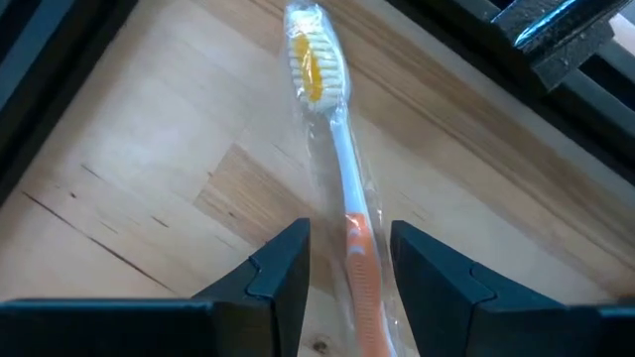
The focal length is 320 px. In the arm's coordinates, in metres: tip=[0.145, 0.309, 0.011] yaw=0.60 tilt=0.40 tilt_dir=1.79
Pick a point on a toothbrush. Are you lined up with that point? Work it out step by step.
Toothbrush: at (346, 188)
Where the gripper would land: (349, 237)
Offset right in the image: about -0.003 m
Offset up in the image: about 0.017 m
Image right, in the arm's axes = (cos(yaw), sin(yaw)) = (cos(0.60), sin(0.60)) = (0.825, 0.565)
Image up, in the arm's axes = (-sin(yaw), cos(yaw)) = (-0.565, 0.825)
Move = offset right * image right + offset up * image up = -0.003 * (0.825, 0.565) + 0.017 * (-0.565, 0.825) = (-0.012, 0.012) m
New position = tip + move = (0.145, 0.309) + (-0.012, 0.012) = (0.133, 0.321) m
Length of the move = sqrt((-0.012)^2 + 0.012^2) = 0.017 m
Lined up (within 0.02 m)? 0.017 < 0.02, so yes
